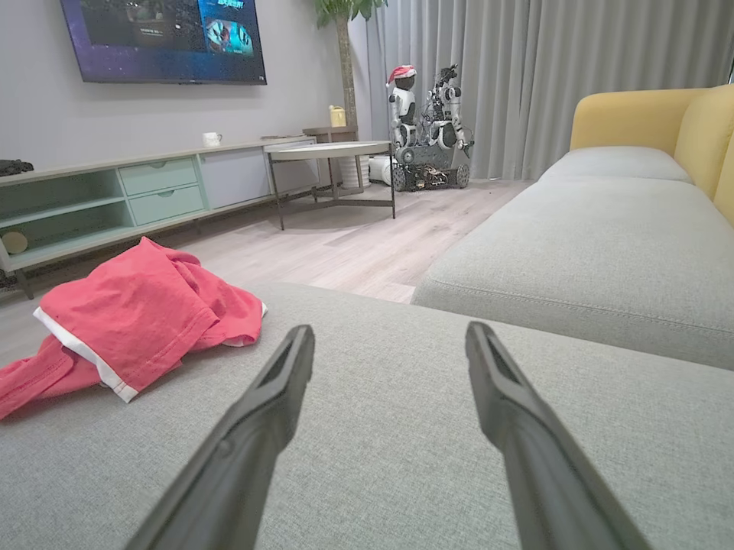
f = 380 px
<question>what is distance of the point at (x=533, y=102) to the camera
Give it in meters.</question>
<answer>3.35 meters.</answer>
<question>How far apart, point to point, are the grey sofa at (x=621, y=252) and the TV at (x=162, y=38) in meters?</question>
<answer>2.63 meters.</answer>
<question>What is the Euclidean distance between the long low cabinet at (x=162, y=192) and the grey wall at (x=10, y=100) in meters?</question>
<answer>0.71 meters.</answer>
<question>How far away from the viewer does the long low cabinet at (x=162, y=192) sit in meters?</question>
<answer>2.12 meters.</answer>
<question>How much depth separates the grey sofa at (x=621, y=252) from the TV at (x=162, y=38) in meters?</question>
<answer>1.64 meters.</answer>
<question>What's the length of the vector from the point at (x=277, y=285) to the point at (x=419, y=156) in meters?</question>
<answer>3.07 meters.</answer>
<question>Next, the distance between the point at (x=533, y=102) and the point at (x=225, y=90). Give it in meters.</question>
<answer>2.53 meters.</answer>
